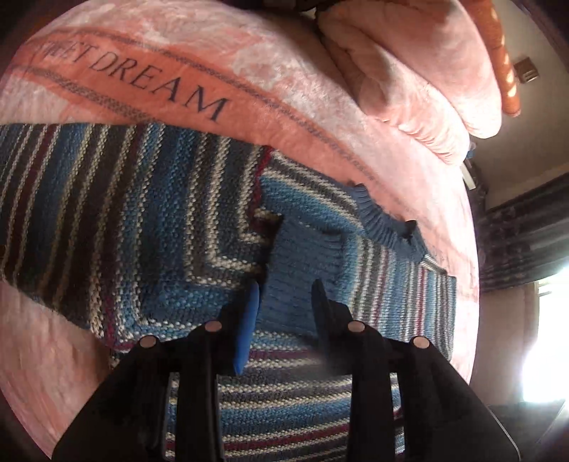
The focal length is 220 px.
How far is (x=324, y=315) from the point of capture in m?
0.09

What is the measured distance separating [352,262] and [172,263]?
0.535 feet

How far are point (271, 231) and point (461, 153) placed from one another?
2.354 feet

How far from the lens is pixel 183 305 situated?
12.6 centimetres

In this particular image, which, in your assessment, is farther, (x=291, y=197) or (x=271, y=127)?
(x=271, y=127)

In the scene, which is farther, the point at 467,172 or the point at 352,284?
the point at 467,172

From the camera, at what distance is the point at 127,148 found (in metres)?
0.13

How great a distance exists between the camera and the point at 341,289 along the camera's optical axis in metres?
0.20

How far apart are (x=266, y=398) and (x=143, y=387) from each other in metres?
0.13

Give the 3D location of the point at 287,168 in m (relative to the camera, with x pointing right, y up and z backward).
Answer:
(0.002, 0.062, -0.204)

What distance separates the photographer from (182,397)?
0.04 metres

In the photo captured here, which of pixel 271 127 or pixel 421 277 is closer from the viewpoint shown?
pixel 271 127

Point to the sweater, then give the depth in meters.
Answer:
(199,227), 0.149 meters

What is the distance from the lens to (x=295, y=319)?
172 millimetres

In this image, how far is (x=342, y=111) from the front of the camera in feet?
1.03

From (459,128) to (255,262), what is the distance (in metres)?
0.65

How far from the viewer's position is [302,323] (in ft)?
0.57

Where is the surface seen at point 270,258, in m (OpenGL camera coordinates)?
(-0.012, -0.020, -0.170)
